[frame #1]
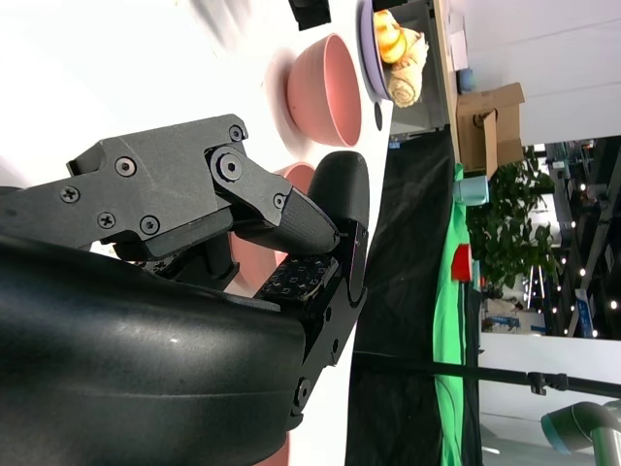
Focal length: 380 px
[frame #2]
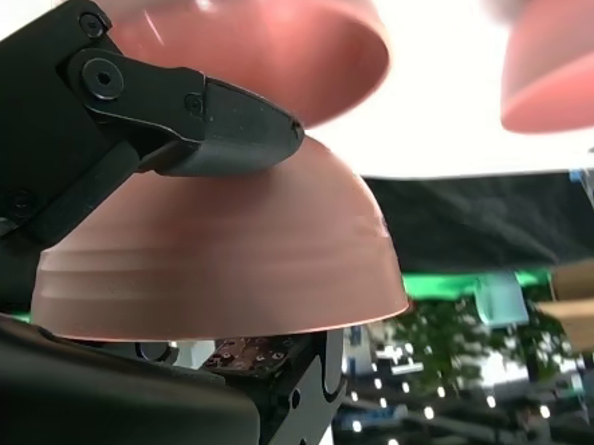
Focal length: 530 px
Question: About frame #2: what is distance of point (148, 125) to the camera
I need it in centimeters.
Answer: 9 cm

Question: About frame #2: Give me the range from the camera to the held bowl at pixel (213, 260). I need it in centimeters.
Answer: 11 cm

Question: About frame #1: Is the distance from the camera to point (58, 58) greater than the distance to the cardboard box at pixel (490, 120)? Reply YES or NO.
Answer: NO

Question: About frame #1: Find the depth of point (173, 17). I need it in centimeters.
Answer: 26 cm

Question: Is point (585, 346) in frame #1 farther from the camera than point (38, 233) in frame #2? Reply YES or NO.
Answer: YES

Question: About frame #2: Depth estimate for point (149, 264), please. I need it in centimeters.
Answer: 11 cm

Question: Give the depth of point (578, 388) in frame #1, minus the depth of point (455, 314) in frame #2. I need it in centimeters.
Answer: -230 cm

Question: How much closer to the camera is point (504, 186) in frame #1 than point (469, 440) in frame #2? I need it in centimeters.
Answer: 136 cm

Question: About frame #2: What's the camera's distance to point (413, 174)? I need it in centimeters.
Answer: 61 cm

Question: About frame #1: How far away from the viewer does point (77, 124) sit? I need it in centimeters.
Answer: 20 cm

